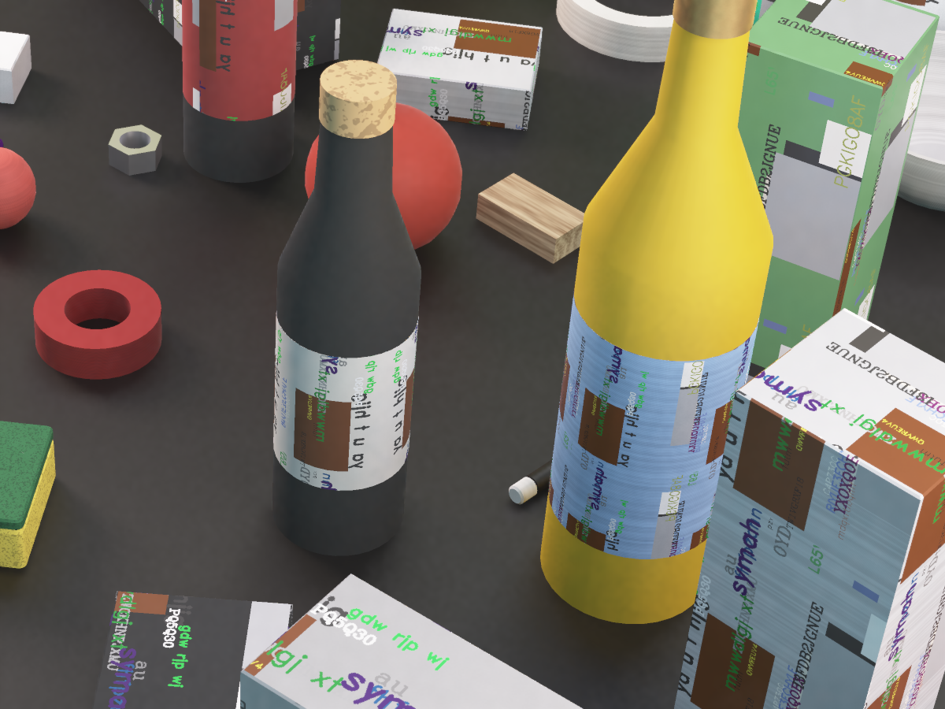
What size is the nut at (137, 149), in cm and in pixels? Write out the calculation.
Actual size ≈ 2.8 cm
Opposite edges: (109, 151), (161, 148)
Size in pixels = √((161 − 109)² + (151 − 148)²) = 52 px
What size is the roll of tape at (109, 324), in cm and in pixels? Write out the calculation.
Actual size ≈ 6.0 cm
Opposite edges: (34, 326), (161, 323)
Size in pixels = √((161 − 34)² + (326 − 323)²) = 127 px
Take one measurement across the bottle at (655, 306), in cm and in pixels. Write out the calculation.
Actual size ≈ 7.5 cm
Opposite edges: (574, 296), (759, 321)
Size in pixels = √((759 − 574)² + (321 − 296)²) = 187 px
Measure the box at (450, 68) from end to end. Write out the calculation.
Actual size ≈ 8.9 cm
Opposite edges: (378, 59), (535, 79)
Size in pixels = √((535 − 378)² + (79 − 59)²) = 158 px
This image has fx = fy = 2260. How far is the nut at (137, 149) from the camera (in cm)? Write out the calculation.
Depth = focal length × actual size ÷ size in pixels = 2260 × 2.8 ÷ 52 = 121.7 cm
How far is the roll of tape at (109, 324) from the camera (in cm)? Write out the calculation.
Depth = focal length × actual size ÷ size in pixels = 2260 × 6.0 ÷ 127 = 106.8 cm
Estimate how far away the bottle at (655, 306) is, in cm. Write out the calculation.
Depth = focal length × actual size ÷ size in pixels = 2260 × 7.5 ÷ 187 = 90.6 cm
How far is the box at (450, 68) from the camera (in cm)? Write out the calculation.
Depth = focal length × actual size ÷ size in pixels = 2260 × 8.9 ÷ 158 = 127.3 cm
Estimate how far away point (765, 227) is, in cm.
88.6
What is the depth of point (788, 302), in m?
1.069
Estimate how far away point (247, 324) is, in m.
1.127
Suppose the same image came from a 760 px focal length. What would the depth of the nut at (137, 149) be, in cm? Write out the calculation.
Depth = focal length × actual size ÷ size in pixels = 760 × 2.8 ÷ 52 = 40.9 cm
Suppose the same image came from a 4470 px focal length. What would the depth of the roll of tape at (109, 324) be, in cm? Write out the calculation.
Depth = focal length × actual size ÷ size in pixels = 4470 × 6.0 ÷ 127 = 211.2 cm
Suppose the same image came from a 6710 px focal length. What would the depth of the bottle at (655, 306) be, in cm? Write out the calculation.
Depth = focal length × actual size ÷ size in pixels = 6710 × 7.5 ÷ 187 = 269.1 cm
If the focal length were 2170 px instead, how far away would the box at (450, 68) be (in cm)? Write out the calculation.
Depth = focal length × actual size ÷ size in pixels = 2170 × 8.9 ÷ 158 = 122.2 cm
